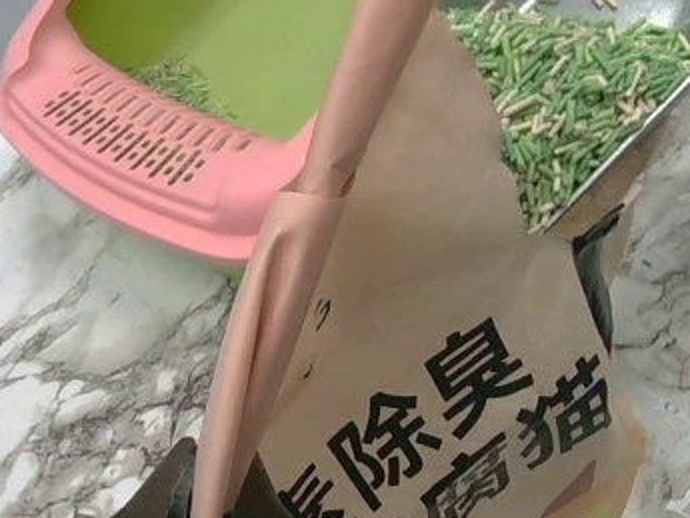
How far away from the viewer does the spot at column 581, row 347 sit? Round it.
19 cm

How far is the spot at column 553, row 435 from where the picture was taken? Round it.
20 cm

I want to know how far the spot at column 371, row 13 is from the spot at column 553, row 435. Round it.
13 cm

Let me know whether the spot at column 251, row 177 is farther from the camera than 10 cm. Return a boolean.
true

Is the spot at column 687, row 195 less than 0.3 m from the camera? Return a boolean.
false

